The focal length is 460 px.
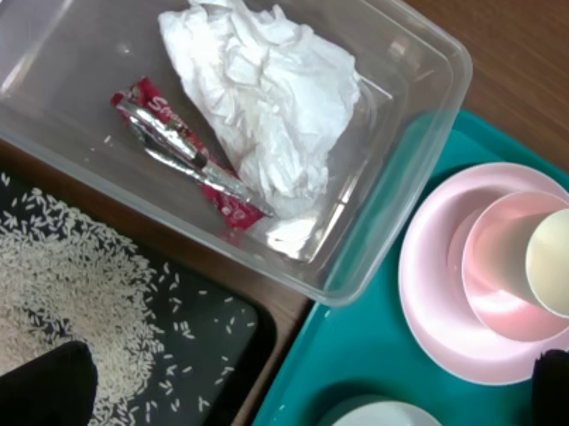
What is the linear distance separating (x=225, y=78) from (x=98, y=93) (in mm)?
99

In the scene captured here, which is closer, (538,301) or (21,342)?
(538,301)

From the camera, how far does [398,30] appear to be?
29.9 centimetres

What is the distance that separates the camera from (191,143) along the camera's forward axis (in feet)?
1.015

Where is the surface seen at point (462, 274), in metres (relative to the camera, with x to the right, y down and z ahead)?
(0.134, 0.046, 0.336)

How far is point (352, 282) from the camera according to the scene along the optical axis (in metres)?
0.275

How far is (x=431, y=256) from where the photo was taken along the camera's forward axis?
374 mm

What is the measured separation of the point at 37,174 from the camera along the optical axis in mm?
345

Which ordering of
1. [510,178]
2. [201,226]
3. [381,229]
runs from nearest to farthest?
[381,229], [201,226], [510,178]

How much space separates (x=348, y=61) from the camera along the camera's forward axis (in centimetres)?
34.6

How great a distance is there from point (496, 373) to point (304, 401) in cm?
16.6

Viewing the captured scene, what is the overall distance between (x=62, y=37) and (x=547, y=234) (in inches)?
14.78

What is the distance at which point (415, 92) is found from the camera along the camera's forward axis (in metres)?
0.356

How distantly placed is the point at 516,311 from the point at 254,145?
252mm

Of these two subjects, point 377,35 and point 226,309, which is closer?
point 377,35

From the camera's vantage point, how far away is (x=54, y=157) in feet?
0.875

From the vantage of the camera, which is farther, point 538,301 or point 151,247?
point 151,247

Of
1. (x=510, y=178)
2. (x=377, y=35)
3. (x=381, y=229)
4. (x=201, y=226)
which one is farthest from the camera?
(x=510, y=178)

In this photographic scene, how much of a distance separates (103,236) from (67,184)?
0.152 ft

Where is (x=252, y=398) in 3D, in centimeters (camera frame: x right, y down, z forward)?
(-2.5, 14.6, 36.5)

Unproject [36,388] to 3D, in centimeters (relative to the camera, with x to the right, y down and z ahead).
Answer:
(-4.1, 2.9, 7.9)

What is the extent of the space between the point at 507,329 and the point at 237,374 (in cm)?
21.5

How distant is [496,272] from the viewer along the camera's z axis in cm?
33.6
